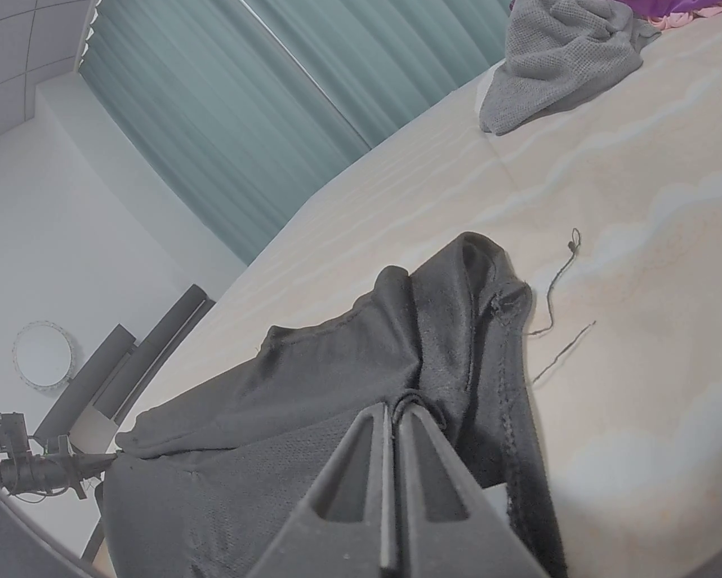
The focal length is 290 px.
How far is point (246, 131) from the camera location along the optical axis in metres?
1.74

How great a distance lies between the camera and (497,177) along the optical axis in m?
0.20

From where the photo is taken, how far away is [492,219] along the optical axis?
6.43 inches

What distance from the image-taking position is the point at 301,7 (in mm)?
1102

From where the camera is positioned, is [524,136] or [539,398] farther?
[524,136]

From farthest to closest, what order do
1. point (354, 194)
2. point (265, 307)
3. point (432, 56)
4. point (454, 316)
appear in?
point (432, 56), point (354, 194), point (265, 307), point (454, 316)

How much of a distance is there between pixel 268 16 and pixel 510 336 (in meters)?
1.92

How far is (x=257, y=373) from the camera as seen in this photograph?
0.19 m

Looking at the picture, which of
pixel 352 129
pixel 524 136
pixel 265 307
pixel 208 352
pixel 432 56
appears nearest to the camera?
pixel 524 136

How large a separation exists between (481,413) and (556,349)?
1.30 inches

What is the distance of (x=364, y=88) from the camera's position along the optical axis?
133.8 cm

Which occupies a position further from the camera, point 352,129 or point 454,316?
point 352,129

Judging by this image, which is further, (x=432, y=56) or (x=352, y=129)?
(x=352, y=129)

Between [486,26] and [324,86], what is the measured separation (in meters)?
0.91

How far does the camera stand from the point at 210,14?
1192mm

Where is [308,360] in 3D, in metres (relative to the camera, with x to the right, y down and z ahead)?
(-0.031, 0.042, 0.171)

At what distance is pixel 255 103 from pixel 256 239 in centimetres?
115.3

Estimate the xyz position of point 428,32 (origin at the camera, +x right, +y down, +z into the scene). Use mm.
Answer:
(304, -1211, 1055)

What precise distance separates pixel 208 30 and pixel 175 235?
61.88 inches

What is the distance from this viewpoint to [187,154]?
197.1 centimetres

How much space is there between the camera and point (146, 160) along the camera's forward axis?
2.06 meters

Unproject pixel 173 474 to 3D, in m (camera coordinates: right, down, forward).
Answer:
(-0.162, 0.160, 0.208)

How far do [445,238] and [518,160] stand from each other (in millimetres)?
89
